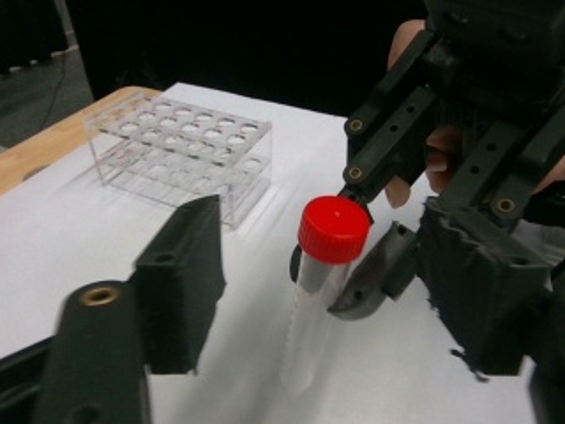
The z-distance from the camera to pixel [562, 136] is 12.8 cm.
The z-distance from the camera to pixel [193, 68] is 131.4 cm.
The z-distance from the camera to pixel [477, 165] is 13.5 cm.
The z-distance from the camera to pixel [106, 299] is 7.1 cm.
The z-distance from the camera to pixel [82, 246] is 32.7 cm.
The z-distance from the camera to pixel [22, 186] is 38.4 cm.
